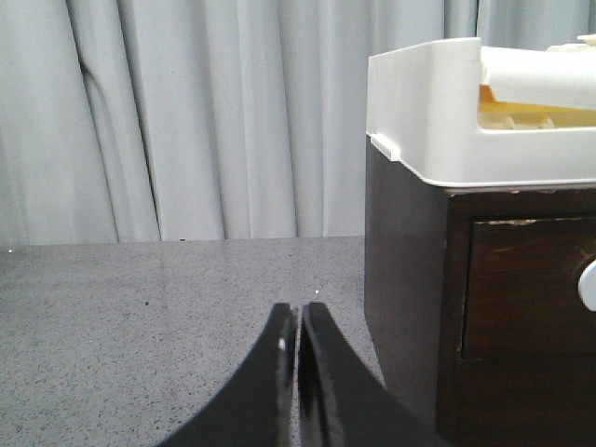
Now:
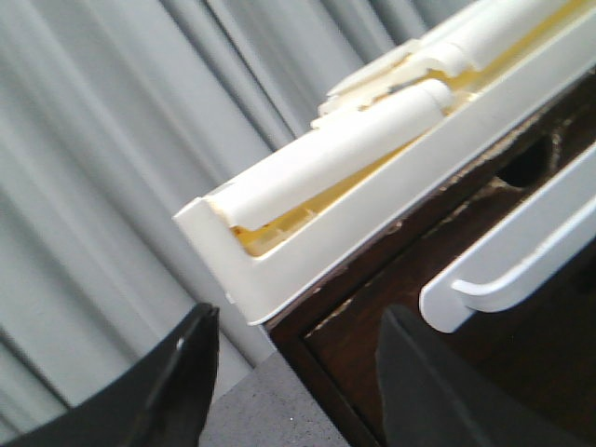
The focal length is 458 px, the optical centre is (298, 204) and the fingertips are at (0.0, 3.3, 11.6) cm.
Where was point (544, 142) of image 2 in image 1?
out of view
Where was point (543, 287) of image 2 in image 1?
out of view
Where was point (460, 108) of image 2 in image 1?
out of view
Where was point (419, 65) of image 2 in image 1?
out of view
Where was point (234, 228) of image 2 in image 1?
[484, 87]
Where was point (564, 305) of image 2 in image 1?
out of view
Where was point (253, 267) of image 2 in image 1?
[473, 134]
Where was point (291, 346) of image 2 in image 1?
[458, 221]
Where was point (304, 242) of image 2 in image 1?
[529, 144]
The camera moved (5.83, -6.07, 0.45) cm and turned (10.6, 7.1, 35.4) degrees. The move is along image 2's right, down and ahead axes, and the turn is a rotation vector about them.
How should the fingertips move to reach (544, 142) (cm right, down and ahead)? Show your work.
Match in image 1: out of view, so can't triangulate
Depth ≈ 26.6 cm
Right of the camera ≈ 14.1 cm
Down from the camera ≈ -3.6 cm
Offset = (right, down, depth) − fingertips = (14.1, -3.6, 26.6) − (0.0, 3.3, 11.6) = (14.1, -6.9, 15.0) cm
Between the fingers? no
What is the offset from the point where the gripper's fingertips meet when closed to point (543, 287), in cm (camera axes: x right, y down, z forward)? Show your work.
Match in image 1: out of view, so can't triangulate
Depth ≈ 26.2 cm
Right of the camera ≈ 13.8 cm
Down from the camera ≈ 4.7 cm
Offset = (right, down, depth) − fingertips = (13.8, 4.7, 26.2) − (0.0, 3.3, 11.6) = (13.8, 1.4, 14.6) cm
Between the fingers? no
